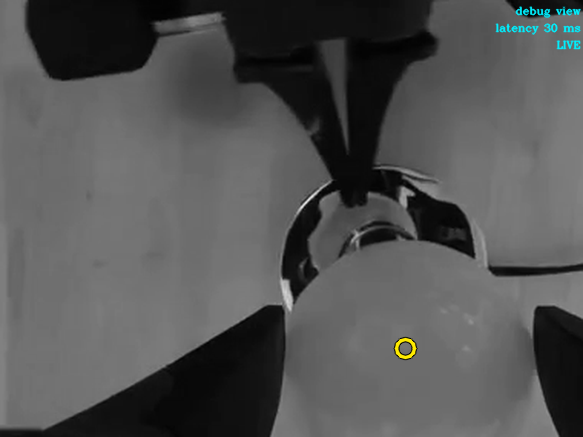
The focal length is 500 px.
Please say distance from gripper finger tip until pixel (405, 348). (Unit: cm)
0.7cm
